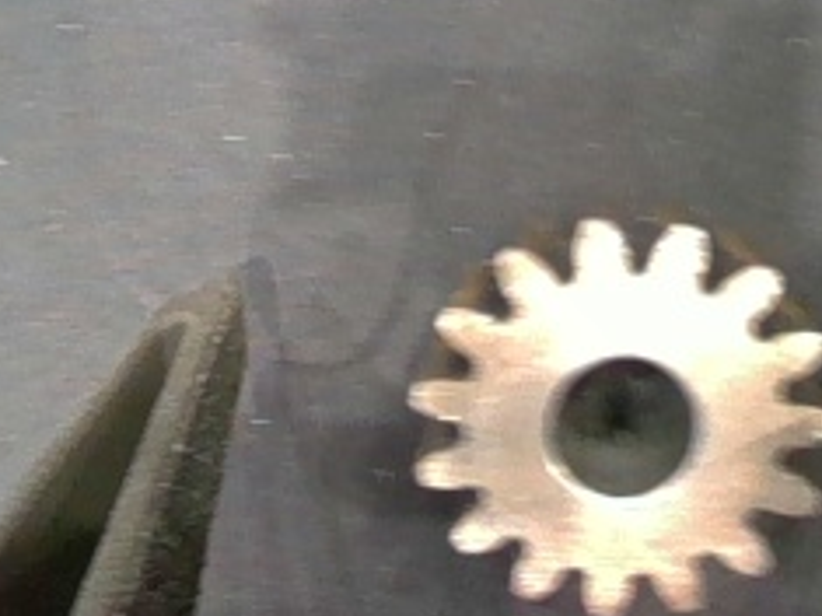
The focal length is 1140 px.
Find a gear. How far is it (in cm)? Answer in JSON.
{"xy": [631, 418], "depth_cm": 12.2}
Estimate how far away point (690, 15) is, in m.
0.13
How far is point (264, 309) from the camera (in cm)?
14.0
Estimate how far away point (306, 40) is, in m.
0.13
